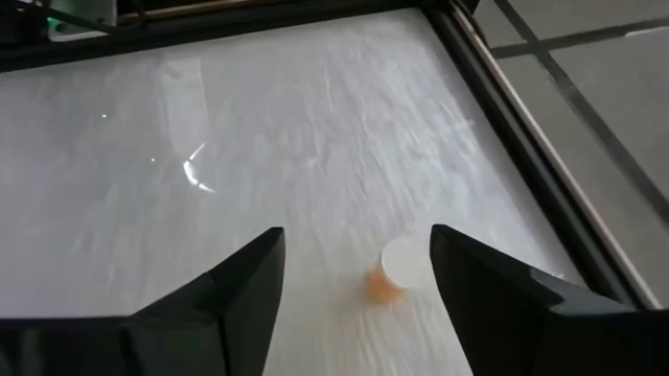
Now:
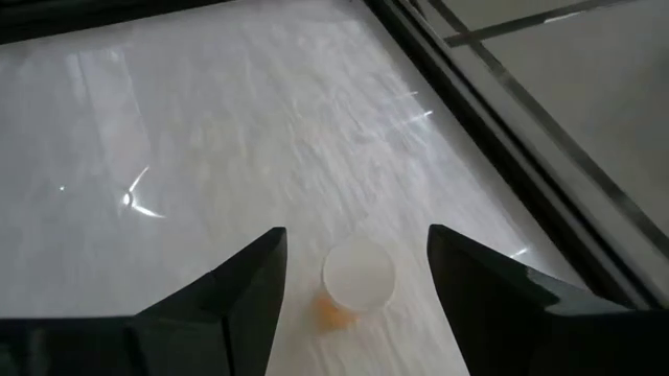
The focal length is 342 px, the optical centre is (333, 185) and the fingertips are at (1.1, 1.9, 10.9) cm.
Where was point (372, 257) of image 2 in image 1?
[418, 253]
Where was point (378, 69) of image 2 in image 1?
[439, 93]
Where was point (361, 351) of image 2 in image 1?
[397, 323]
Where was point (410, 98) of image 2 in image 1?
[463, 121]
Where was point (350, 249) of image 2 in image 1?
[403, 245]
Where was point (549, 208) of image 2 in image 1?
[570, 227]
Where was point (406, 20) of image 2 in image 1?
[468, 49]
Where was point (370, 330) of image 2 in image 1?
[406, 308]
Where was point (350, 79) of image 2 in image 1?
[413, 100]
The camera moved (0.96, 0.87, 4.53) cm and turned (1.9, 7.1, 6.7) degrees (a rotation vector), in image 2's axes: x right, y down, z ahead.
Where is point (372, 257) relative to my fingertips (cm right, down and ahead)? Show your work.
Same point in image 1: (418, 253)
Lens distortion: small
With the camera's turn undone = (418, 253) rotated by (-1.9, -7.1, -6.7) degrees = (382, 255)
Shift in x = 382 - 372 = 10 px
Pixels from centre = 382 - 333 = 49 px
Depth = (focal length * move right - pixels from centre * move ahead) / shift = (342 * 0.96 - 49 * 4.53) / 10 = (328.32 - 221.97) / 10 = 106.35 / 10 = 10.6 cm
Right of the camera = (x - centre x) * depth / focal length = (372 - 333) * 10.6 / 342 = 1.2 cm
Down from the camera = (y - centre y) * depth / focal length = (257 - 185) * 10.6 / 342 = 2.2 cm
From the fingertips = (right, down, depth) - fingertips = (1.2, 2.2, 10.6) - (1.1, 1.9, 10.9) = (0.1, 0.3, -0.3) cm
Is that point where the fingertips would close? yes
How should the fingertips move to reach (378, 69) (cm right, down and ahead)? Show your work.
Same point in image 1: (439, 93)
Lens distortion: small
With the camera's turn undone = (439, 93) rotated by (-1.9, -7.1, -6.7) degrees = (383, 99)
Shift in y = 99 - 69 = 30 px
Pixels from centre = 99 - 185 = -86 px
Depth = (focal length * move down - pixels from centre * move ahead) / shift = (342 * 0.87 - (-86) * 4.53) / 30 = (297.54 - (-389.58)) / 30 = 687.12 / 30 = 22.9 cm
Right of the camera = (x - centre x) * depth / focal length = (378 - 333) * 22.9 / 342 = 3.0 cm
Down from the camera = (y - centre y) * depth / focal length = (69 - 185) * 22.9 / 342 = -7.8 cm
From the fingertips = (right, down, depth) - fingertips = (3.0, -7.8, 22.9) - (1.1, 1.9, 10.9) = (1.9, -9.7, 12.0) cm
Is that point where the fingertips would close? no
